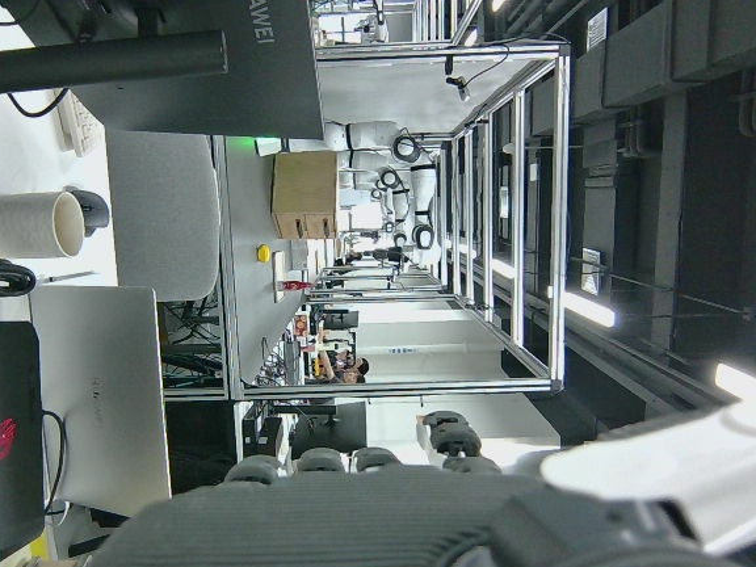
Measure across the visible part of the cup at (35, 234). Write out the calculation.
True size: about 8.1 cm
Opposite edges: (35, 193), (35, 257)
Size in the image = 257 - 193 = 64 px
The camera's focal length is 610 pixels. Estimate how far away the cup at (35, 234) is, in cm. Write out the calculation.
Depth = focal length * true size / size in the image = 610 * 8.1 / 64 = 77.2 cm
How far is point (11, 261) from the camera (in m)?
0.754
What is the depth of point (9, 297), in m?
0.795
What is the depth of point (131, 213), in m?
1.208
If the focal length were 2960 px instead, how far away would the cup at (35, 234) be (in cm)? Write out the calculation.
Depth = focal length * true size / size in the image = 2960 * 8.1 / 64 = 374.6 cm
